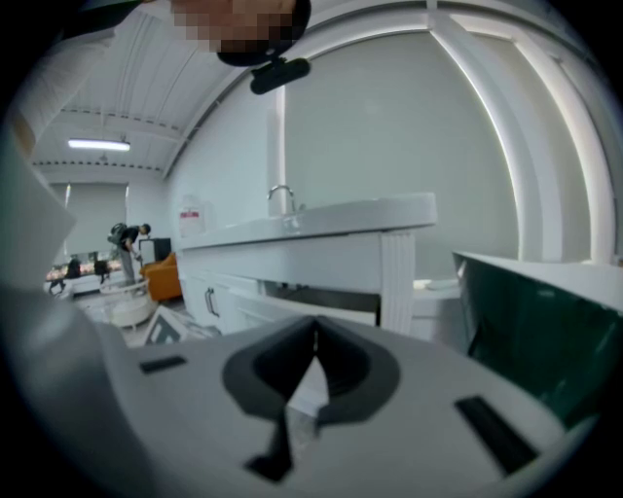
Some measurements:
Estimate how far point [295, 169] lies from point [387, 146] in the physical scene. Just about 64.6 centimeters.
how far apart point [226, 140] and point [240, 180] Looks like 61.6 centimeters.
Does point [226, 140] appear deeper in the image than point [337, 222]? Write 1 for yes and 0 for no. 1
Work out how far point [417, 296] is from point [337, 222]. About 63.3 centimeters.
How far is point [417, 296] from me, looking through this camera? Somewhere near 59.2 centimeters.
